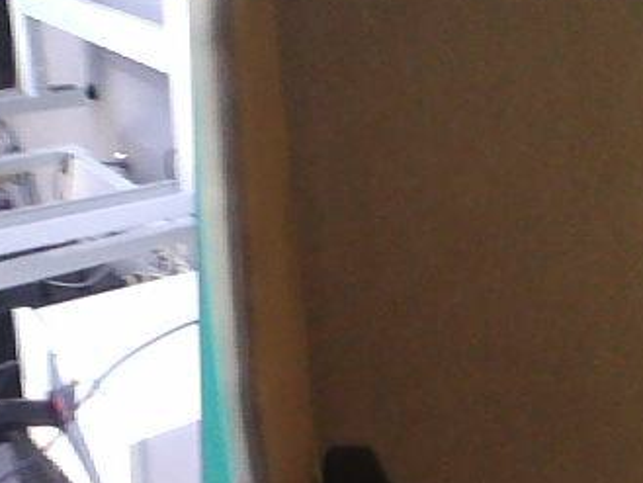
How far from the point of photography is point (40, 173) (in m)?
3.461

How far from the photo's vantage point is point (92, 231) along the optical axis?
1.912 metres

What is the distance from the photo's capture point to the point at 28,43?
3374 mm

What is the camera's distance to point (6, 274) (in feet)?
6.049

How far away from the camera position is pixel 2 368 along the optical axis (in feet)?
7.690

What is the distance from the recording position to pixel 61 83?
340.6 centimetres

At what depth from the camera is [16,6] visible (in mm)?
3383

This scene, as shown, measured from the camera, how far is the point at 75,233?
188.6cm
